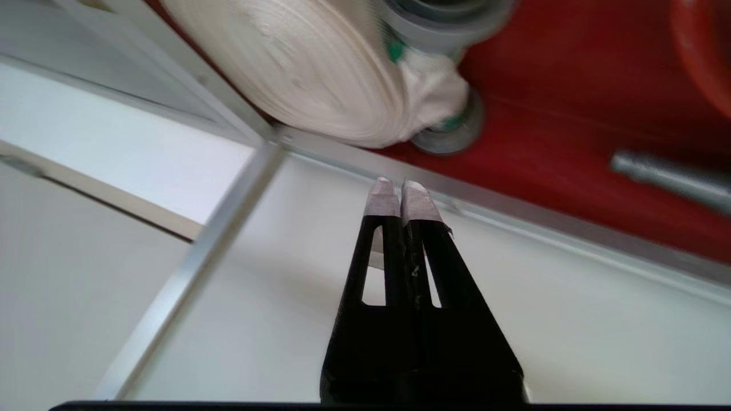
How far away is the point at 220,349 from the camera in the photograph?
426 mm

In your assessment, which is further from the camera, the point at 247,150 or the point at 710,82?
the point at 247,150

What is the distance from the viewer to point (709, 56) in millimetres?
226

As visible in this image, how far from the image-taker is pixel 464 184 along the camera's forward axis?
1.387 ft

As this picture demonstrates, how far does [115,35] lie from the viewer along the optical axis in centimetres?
30.6

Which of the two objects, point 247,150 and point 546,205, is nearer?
point 546,205

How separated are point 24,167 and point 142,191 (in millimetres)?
322

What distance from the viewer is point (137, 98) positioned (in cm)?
60.3

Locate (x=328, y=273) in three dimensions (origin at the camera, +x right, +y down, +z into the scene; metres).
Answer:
(-0.045, 0.077, 0.432)

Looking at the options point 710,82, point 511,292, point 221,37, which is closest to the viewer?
point 710,82

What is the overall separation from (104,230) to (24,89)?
33.1 centimetres

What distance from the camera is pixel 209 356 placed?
42.6 cm

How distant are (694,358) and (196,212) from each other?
0.633 m

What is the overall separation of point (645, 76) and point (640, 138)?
10.0 centimetres

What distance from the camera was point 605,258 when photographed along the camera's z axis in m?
0.377

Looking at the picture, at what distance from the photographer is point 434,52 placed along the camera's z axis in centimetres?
28.6

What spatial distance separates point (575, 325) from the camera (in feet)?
1.290

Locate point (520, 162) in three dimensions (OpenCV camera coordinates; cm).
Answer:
(19.2, -5.6, 46.7)

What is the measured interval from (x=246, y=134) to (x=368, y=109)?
0.189 metres

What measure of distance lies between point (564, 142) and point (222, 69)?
40.6 centimetres

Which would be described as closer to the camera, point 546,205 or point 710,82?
point 710,82

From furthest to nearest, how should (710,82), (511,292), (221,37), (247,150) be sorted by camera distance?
(247,150) > (511,292) > (221,37) > (710,82)

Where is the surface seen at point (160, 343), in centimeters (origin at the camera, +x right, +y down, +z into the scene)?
(-22.7, 15.1, 40.5)
